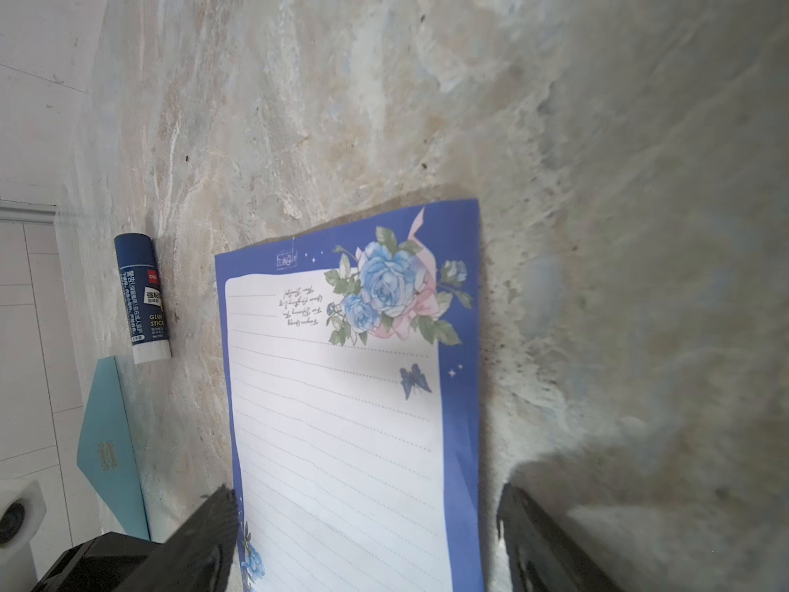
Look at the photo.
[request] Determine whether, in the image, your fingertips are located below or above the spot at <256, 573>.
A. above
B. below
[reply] A.
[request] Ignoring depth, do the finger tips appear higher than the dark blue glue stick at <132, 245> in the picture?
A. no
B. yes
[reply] A.
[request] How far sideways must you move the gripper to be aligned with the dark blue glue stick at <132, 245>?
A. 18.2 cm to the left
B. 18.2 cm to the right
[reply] A.
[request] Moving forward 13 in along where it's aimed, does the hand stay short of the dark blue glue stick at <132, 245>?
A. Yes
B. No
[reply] B.
